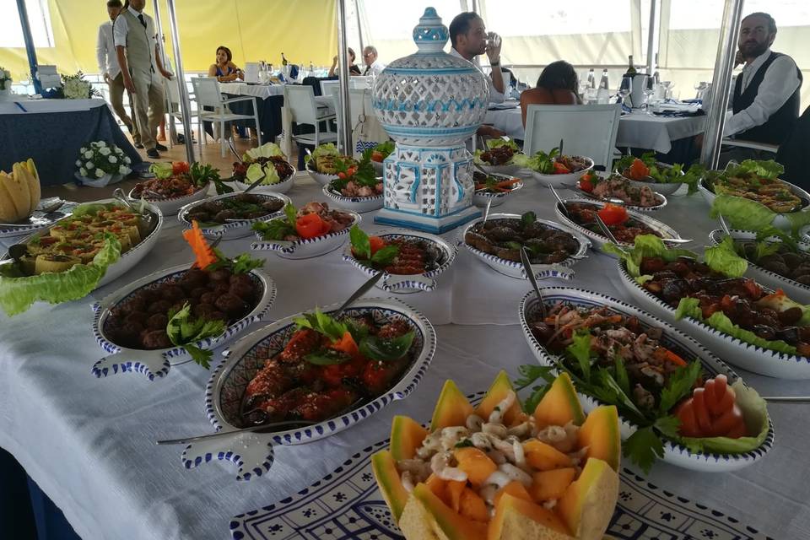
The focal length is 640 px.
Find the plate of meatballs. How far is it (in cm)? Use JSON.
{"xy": [164, 299], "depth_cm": 93.1}
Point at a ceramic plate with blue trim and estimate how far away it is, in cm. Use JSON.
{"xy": [670, 342], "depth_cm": 82.4}
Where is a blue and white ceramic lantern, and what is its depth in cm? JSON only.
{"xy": [429, 132], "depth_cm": 130.5}
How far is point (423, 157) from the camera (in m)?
1.338
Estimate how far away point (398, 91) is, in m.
1.302
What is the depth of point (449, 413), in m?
0.644
